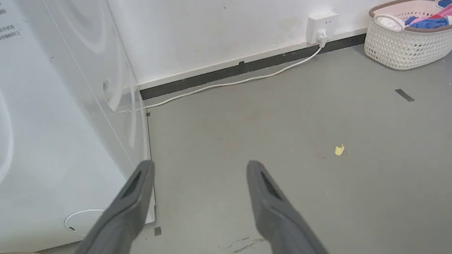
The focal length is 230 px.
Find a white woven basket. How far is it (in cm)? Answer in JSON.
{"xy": [405, 48], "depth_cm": 70.3}
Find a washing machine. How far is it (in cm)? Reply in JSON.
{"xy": [20, 135], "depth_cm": 29.4}
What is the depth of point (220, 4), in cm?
71.4
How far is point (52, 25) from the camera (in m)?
0.256
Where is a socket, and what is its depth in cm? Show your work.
Position in the image: (320, 21)
Edges: (307, 27), (336, 27)
Size in pixels = 336 - 307 = 29 px
Actual size ≈ 10.5 cm
Depth = focal length · actual size / size in pixels = 230 · 10.5 / 29 = 83.3 cm
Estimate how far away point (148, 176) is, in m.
0.103
